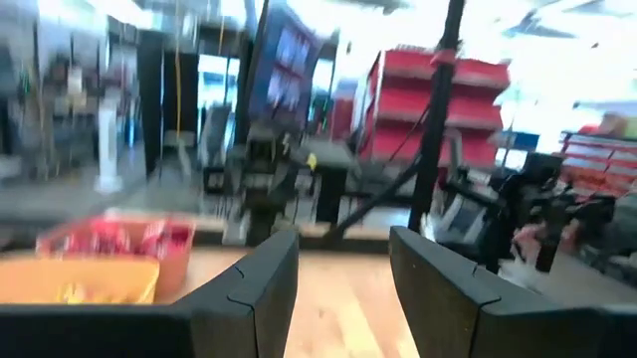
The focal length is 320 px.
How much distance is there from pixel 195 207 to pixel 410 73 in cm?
239.4

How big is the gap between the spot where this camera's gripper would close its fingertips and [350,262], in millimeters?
632

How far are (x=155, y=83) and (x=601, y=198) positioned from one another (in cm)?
362.8

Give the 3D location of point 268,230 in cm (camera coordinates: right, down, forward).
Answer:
(-11.3, 10.3, 69.3)

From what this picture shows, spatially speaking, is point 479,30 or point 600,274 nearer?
point 600,274

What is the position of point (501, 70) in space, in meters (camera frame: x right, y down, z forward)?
(1.528, -0.953, 2.715)

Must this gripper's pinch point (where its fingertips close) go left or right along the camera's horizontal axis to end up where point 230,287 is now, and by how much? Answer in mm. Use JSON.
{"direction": "left", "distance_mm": 28}

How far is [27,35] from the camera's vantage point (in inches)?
138.39

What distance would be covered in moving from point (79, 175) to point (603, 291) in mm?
5524

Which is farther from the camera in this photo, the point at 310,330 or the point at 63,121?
the point at 63,121

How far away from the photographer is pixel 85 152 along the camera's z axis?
158.81 inches

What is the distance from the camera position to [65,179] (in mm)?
3672

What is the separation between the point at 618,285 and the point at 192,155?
4051 mm

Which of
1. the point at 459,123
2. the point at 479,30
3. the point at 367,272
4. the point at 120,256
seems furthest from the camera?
the point at 479,30

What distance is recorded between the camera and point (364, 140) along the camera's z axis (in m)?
2.892

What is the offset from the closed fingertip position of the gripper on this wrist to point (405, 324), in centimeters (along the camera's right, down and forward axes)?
(12.6, 21.1, 40.9)

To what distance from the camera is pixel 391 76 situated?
260.6cm

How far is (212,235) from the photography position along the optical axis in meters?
0.730

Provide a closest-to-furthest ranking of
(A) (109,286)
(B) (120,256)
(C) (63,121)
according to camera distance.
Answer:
(A) (109,286) < (B) (120,256) < (C) (63,121)

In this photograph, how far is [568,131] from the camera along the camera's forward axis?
3701mm

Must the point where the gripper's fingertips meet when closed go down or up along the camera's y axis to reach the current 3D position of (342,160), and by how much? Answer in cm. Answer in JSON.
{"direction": "up", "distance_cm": 9.7}

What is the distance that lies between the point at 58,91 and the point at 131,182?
1.377 metres

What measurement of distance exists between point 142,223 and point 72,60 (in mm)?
4476

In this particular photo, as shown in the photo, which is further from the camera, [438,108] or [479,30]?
[479,30]

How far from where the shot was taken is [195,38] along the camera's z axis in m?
3.731

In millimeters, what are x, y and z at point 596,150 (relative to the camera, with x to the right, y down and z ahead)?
(2989, -342, 3458)

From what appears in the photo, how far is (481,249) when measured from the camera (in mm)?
835
